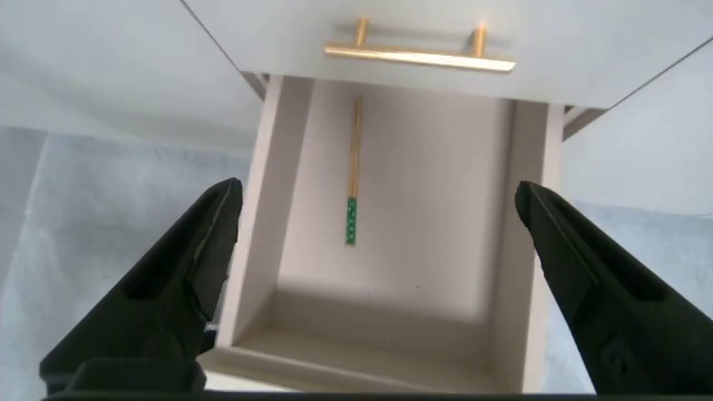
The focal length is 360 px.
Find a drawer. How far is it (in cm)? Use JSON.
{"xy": [587, 46], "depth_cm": 29.9}
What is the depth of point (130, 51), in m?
0.413
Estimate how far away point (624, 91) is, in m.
0.366
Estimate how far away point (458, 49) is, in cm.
32.4
